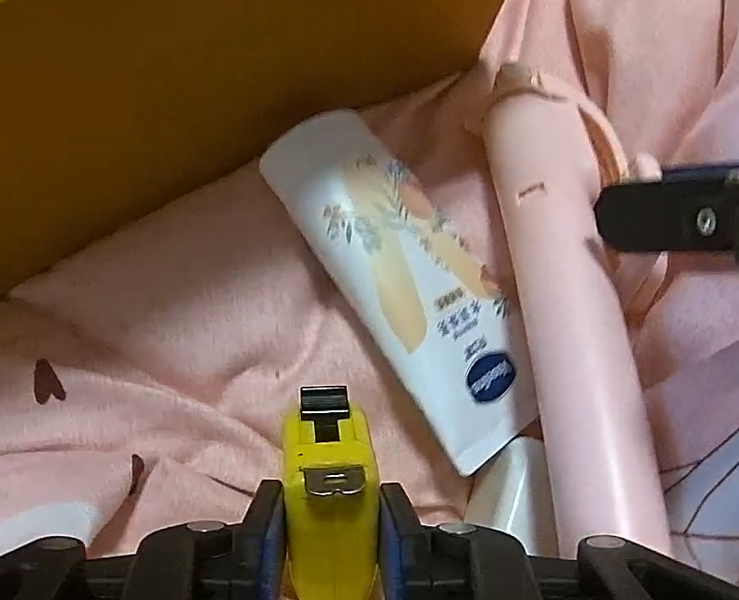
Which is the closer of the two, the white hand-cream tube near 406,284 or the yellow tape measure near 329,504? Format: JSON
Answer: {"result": "yellow tape measure"}
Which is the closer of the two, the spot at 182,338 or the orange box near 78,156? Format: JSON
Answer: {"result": "orange box near 78,156"}
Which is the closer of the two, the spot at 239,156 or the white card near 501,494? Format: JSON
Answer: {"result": "white card near 501,494"}
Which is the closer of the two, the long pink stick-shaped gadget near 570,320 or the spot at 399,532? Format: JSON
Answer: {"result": "spot at 399,532"}
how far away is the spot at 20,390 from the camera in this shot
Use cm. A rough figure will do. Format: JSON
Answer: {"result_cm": 19}
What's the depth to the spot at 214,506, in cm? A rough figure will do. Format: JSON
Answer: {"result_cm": 19}
